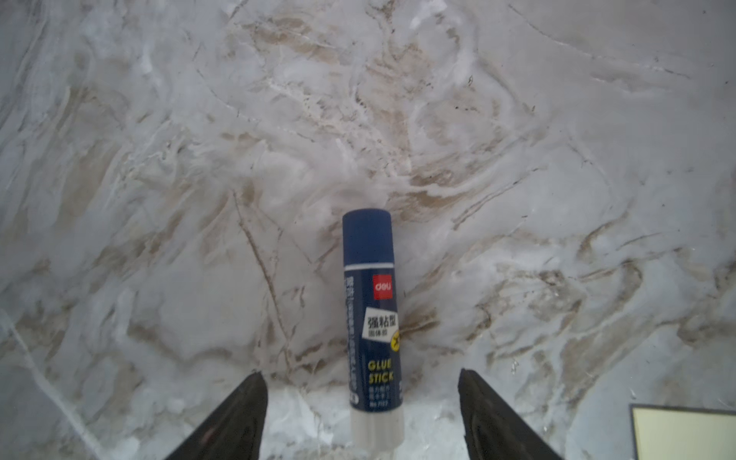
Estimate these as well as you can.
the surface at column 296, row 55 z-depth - 16.9 cm
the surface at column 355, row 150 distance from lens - 15.4 cm
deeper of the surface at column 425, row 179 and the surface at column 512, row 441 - the surface at column 425, row 179
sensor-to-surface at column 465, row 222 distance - 13.9 cm
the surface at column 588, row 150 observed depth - 13.6 cm
